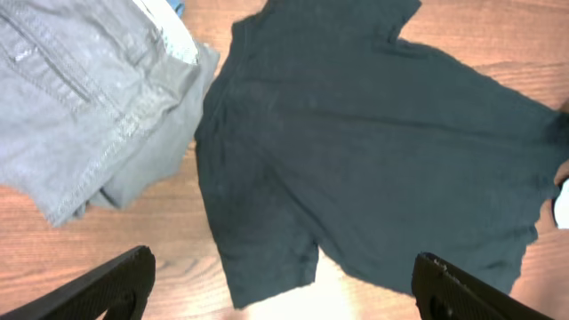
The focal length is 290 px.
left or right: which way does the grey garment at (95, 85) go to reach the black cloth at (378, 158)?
right
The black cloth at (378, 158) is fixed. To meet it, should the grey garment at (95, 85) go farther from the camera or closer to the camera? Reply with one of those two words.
farther
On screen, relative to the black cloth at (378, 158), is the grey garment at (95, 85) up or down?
up
